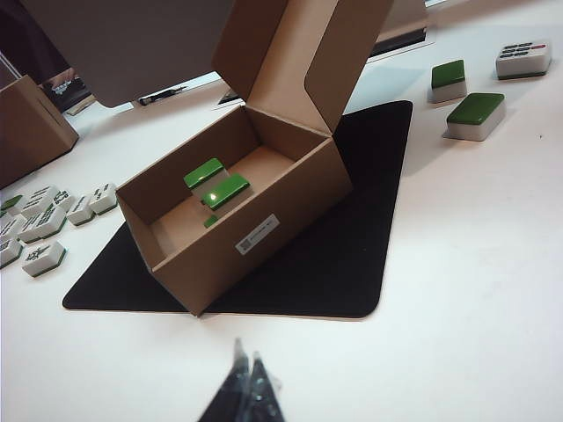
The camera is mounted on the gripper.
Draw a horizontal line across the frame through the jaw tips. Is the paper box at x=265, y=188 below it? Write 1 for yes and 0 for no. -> 0
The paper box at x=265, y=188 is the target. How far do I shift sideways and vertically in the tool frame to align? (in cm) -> left: 1.3 cm, then down: 7.4 cm
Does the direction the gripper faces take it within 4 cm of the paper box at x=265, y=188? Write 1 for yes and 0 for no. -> 0
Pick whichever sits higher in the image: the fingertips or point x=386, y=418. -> the fingertips
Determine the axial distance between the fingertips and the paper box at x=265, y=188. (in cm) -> 22.4 cm
